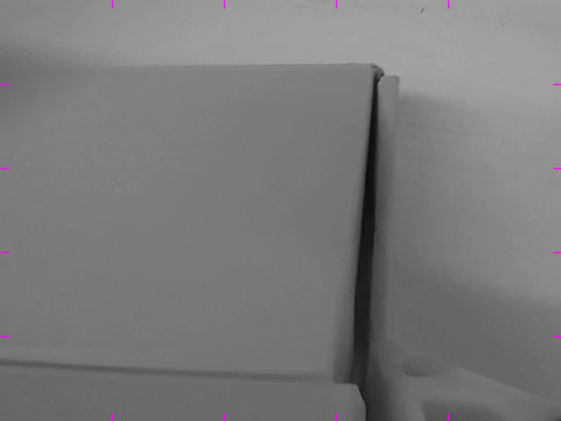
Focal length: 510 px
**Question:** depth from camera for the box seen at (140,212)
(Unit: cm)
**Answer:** It's 13.5 centimeters away.

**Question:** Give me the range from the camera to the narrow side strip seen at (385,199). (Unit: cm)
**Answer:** About 15.8 centimeters.

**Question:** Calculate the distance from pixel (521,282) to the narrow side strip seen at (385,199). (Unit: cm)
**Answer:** Around 4.6 centimeters.

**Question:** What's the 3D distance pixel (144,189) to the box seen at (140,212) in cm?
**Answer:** Roughly 0.9 centimeters.

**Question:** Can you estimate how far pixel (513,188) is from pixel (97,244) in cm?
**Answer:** That's roughly 12.2 centimeters.

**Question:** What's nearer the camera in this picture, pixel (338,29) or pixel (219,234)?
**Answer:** Looks like pixel (219,234).

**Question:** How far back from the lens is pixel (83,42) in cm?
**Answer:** Around 22.6 centimeters.

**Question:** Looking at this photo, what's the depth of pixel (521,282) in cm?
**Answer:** Pixel (521,282) sits about 14.1 centimeters away.

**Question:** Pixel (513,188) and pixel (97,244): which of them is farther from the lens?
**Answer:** I'd go with pixel (513,188).

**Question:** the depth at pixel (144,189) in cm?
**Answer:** Depth: 14.1 centimeters.

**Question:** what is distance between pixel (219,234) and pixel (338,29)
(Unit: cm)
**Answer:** Roughly 12.0 centimeters.

